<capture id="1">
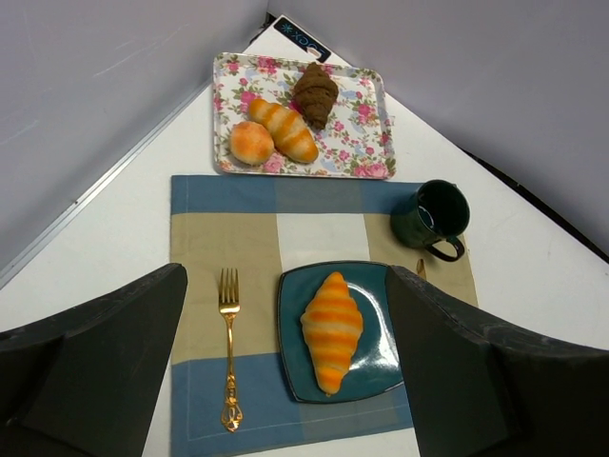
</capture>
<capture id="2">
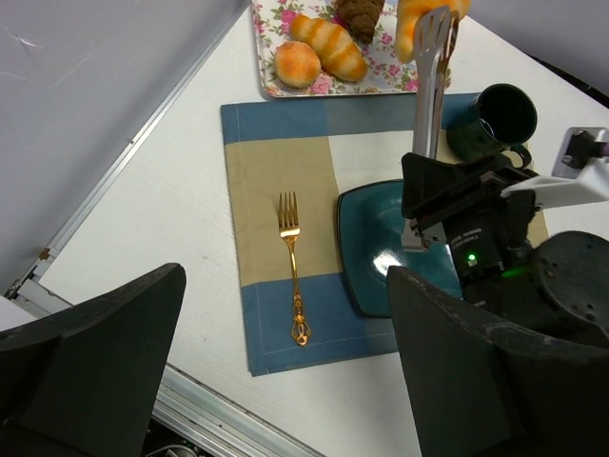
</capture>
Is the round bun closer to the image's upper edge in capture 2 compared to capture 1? Yes.
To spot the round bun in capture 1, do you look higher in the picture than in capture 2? No.
